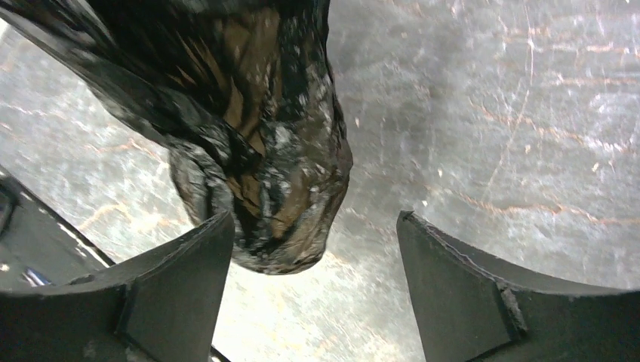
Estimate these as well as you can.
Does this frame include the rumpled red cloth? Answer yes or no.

no

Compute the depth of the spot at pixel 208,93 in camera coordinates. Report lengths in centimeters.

11.8

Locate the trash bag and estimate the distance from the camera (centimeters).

260,135, 13.7 cm

